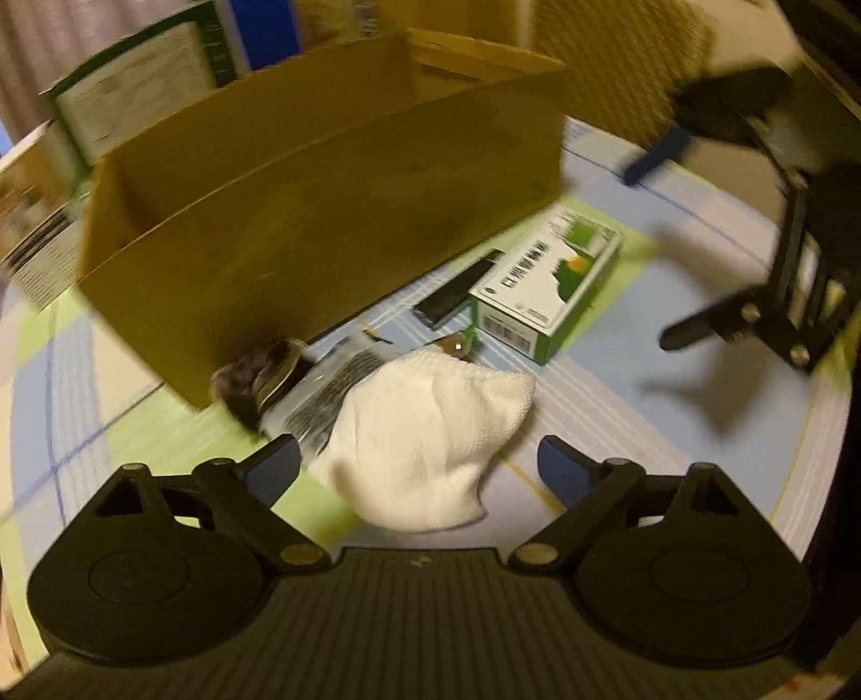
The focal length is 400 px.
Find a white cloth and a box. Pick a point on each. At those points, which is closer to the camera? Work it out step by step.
White cloth: pixel (417, 433), depth ≈ 17.5 cm
Box: pixel (536, 292), depth ≈ 22.9 cm
Depths: 17.5 < 22.9
Closer: white cloth
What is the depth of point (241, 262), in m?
0.189
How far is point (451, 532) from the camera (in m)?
0.183
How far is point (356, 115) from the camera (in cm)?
37.5
